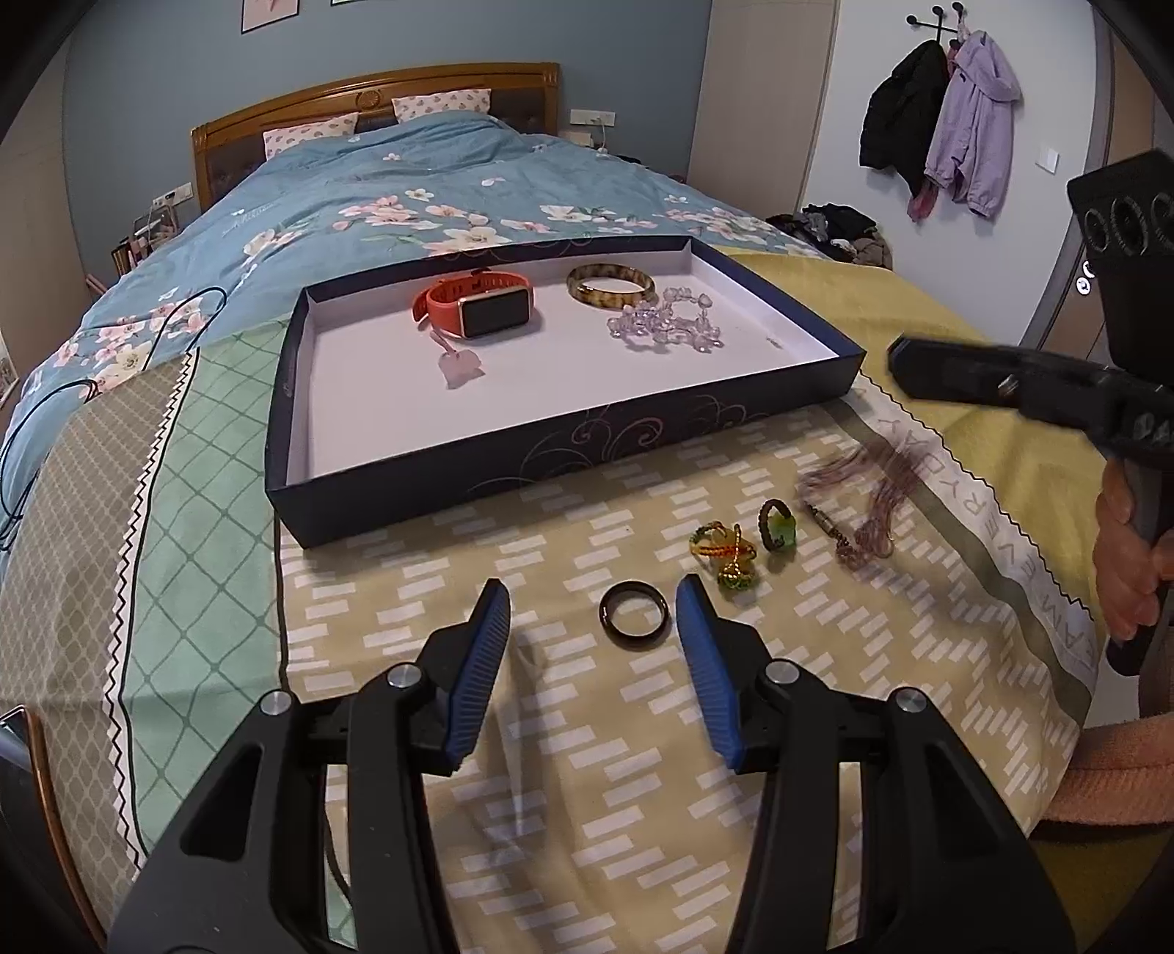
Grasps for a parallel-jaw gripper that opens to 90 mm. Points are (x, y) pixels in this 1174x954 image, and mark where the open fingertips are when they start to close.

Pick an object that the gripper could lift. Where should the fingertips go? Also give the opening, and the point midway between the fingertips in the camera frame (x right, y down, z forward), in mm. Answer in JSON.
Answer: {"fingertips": [[752, 503], [792, 562]], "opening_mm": 30, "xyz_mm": [69, 22, 162]}

